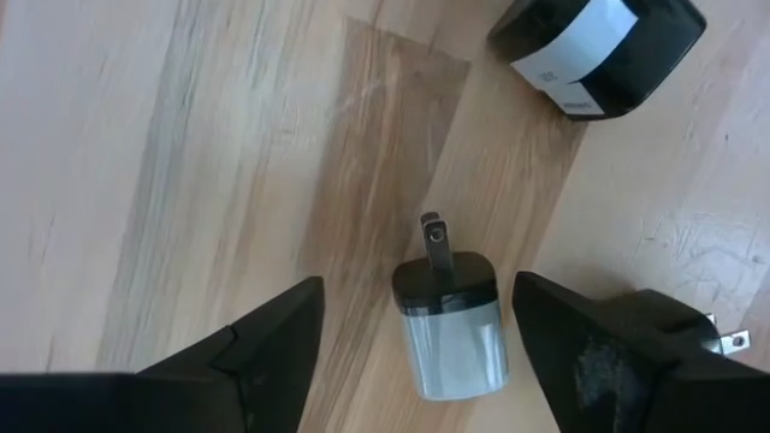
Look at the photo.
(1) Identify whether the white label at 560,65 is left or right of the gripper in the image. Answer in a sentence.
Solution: Horizontally, the white label at 560,65 is offset from the gripper to the right.
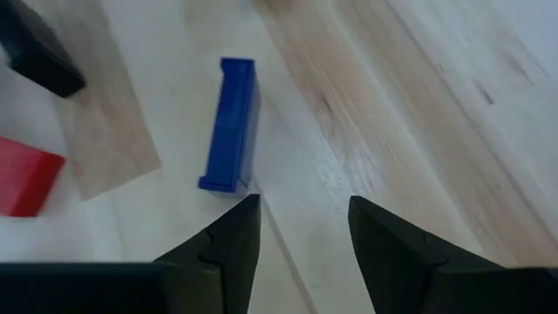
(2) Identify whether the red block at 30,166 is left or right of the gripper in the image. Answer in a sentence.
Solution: Horizontally, the red block at 30,166 is offset from the gripper to the left.
